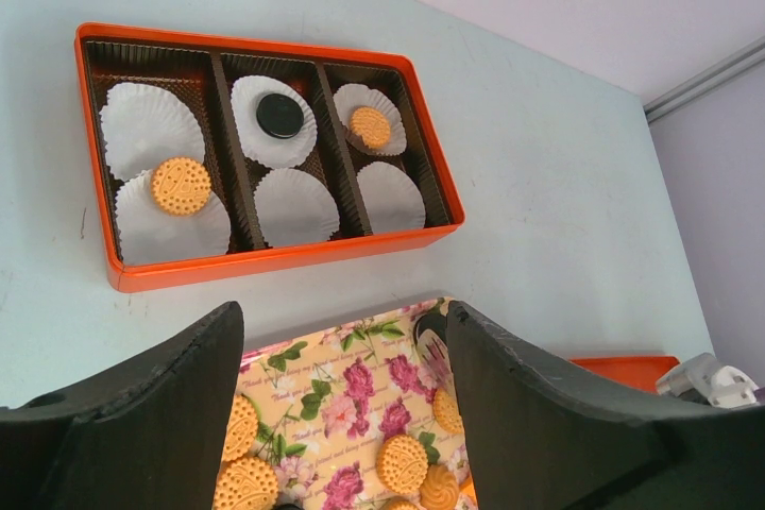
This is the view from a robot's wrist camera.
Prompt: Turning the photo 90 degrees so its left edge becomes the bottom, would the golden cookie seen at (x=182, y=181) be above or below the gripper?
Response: below

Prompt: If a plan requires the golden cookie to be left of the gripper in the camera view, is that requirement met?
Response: yes

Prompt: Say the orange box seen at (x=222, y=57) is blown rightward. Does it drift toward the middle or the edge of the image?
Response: the middle

